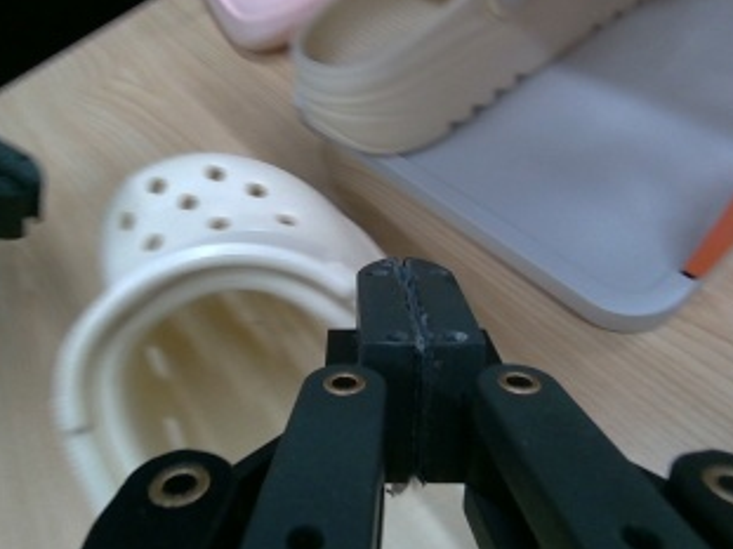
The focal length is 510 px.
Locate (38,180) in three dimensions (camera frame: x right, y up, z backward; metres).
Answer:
(-0.112, 0.032, -0.173)

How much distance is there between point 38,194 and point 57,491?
12.4 centimetres

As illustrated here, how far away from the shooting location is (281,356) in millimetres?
220

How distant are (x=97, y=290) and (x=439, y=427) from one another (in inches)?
9.73

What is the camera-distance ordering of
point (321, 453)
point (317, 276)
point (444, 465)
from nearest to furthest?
point (321, 453)
point (444, 465)
point (317, 276)

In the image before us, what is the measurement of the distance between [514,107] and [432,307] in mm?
207

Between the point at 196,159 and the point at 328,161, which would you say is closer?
the point at 196,159

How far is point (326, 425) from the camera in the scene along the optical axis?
0.06 m

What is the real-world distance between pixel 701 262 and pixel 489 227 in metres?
0.08

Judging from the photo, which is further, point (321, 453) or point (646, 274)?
point (646, 274)

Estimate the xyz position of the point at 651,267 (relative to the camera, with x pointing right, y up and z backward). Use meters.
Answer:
(0.107, 0.003, -0.193)

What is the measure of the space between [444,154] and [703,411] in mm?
154

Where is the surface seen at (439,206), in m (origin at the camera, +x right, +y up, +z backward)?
(0.034, 0.032, -0.241)

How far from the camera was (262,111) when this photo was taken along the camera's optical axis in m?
0.33

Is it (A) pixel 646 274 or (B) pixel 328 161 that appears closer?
(A) pixel 646 274

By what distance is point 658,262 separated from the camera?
19.3cm

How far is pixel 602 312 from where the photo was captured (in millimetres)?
189

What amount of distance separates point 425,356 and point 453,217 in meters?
0.17

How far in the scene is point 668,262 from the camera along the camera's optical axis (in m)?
0.19

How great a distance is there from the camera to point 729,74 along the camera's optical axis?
243mm

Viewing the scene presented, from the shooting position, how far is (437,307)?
0.294ft

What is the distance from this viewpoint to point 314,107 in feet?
0.82

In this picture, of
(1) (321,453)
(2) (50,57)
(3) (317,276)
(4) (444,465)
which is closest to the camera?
(1) (321,453)
